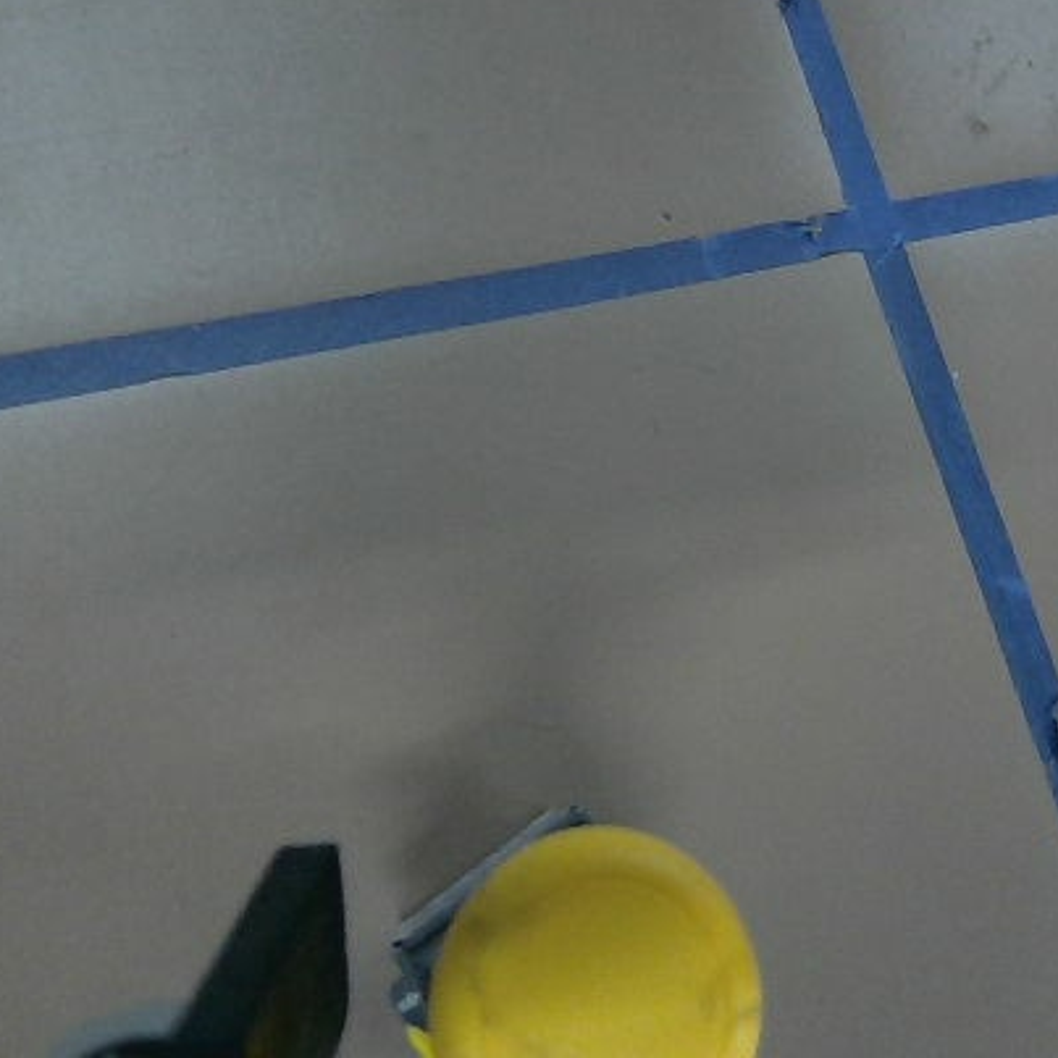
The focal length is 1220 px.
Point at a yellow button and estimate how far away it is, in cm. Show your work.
Position in the image: (597, 946)
Endpoints: (447, 942), (749, 942)
Size in pixels = 749 − 447 = 302 px
Real size ≈ 3.6 cm
Depth = focal length × real size / size in pixels = 1220 × 3.6 / 302 = 14.5 cm
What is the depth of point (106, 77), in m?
0.247
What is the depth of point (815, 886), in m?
0.227
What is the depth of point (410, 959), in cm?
20.8
